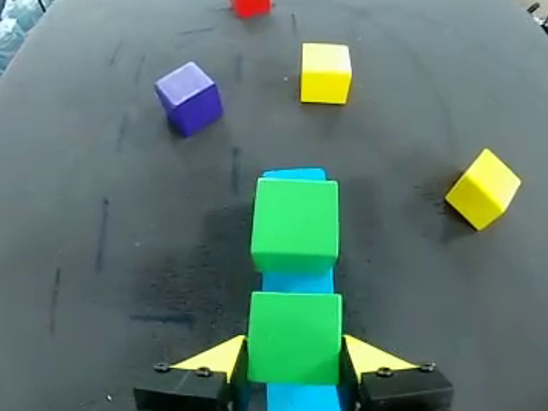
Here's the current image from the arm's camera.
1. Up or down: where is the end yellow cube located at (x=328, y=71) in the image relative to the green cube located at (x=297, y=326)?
up
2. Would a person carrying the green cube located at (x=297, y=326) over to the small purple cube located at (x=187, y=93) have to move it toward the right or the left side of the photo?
left
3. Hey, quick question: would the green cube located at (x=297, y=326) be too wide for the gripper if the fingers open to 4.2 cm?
nope
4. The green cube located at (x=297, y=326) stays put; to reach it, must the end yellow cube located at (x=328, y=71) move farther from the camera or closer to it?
closer
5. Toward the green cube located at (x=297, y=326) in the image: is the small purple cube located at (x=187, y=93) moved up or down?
down
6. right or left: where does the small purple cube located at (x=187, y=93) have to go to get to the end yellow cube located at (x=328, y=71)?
right
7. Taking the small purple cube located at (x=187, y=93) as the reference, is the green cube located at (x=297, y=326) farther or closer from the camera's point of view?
closer
